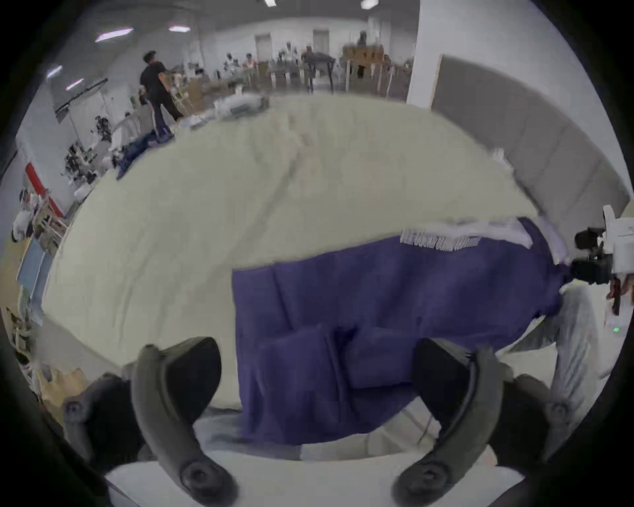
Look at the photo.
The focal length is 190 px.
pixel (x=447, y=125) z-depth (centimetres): 57
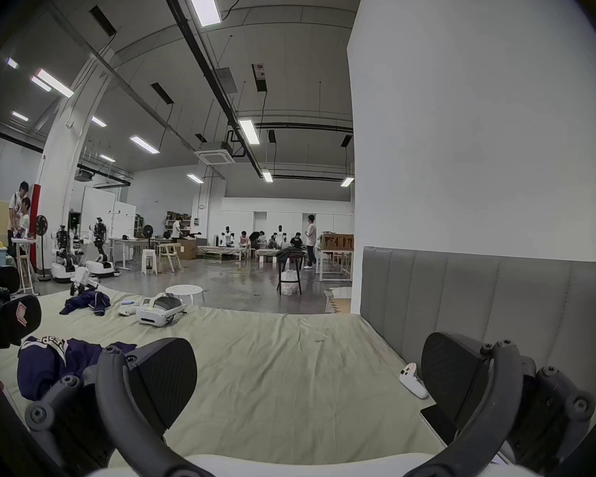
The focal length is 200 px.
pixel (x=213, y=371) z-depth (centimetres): 48
